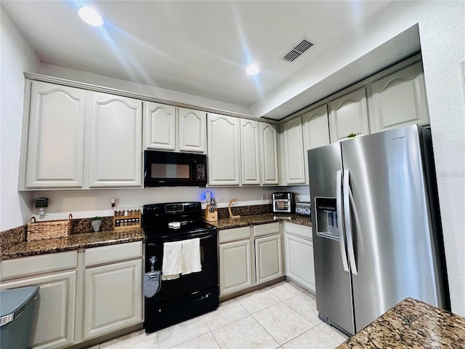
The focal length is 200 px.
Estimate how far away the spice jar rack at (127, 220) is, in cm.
221.1
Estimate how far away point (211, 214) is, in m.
2.646
